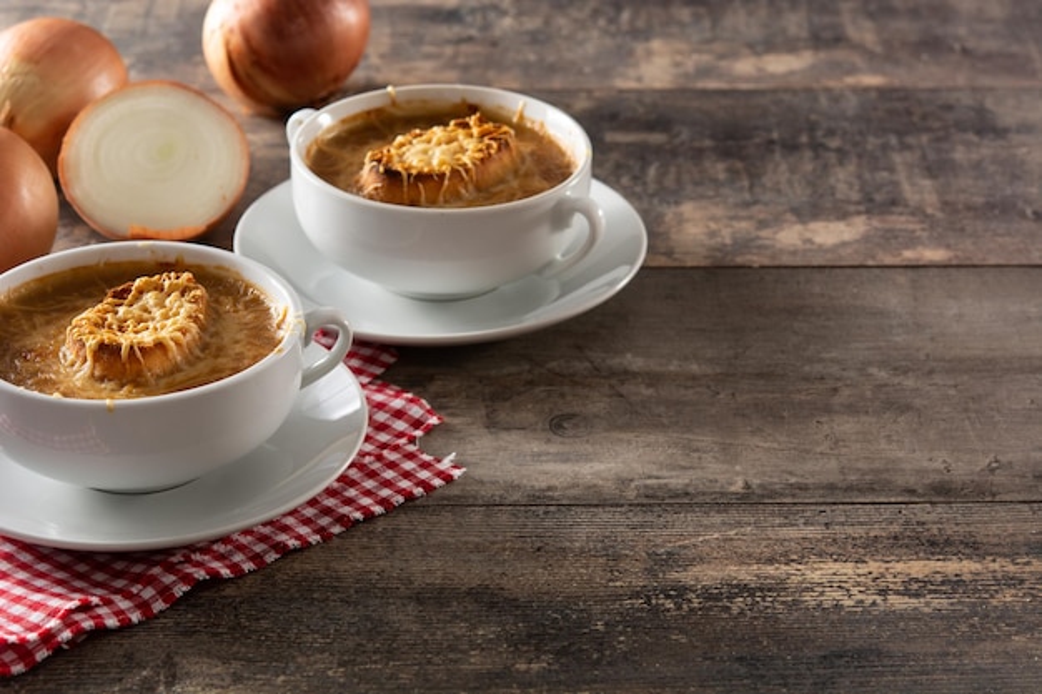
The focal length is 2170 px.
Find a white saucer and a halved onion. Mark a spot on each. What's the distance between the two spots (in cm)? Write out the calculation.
White saucer: at (445, 317), depth ≈ 83.7 cm
Halved onion: at (153, 162), depth ≈ 89.3 cm
Difference in the image plane ≈ 13.8 cm
Depth difference = 89.3 − 83.7 = 5.6 cm
Total distance = √(difference in the image plane² + depth difference²) = √(13.8² + 5.6²) = 14.9 cm
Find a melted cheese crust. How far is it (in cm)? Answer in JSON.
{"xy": [440, 162], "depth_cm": 83.1}
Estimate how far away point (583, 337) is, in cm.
84.3
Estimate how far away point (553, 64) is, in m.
1.10
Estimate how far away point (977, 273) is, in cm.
89.1
